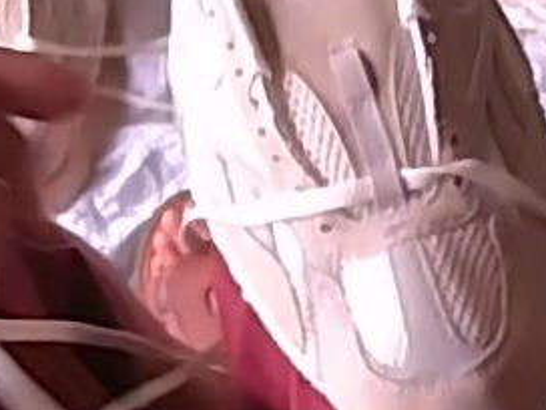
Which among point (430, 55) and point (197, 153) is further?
point (197, 153)

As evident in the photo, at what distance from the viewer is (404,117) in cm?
43.4

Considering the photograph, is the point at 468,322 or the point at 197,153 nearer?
the point at 468,322

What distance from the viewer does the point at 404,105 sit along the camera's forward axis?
1.425ft

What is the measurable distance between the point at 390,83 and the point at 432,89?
0.015m

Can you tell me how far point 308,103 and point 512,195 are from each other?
0.277ft

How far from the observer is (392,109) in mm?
434

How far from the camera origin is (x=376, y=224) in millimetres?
435

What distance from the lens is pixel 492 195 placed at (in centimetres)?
43.8

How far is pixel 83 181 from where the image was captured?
98.5cm

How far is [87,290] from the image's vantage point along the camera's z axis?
61.4 centimetres

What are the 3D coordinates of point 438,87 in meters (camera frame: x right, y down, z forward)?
(0.060, -0.043, 0.434)

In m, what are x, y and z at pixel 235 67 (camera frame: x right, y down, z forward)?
(-0.014, -0.051, 0.445)

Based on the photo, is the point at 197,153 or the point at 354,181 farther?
the point at 197,153

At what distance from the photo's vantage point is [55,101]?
33.2 cm

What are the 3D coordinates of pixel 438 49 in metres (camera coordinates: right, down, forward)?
(0.061, -0.057, 0.436)

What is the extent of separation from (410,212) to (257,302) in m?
0.080

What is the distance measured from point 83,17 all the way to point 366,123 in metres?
0.570

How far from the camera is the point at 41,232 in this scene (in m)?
0.596

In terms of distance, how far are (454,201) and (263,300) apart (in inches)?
3.51

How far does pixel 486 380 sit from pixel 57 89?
181 millimetres
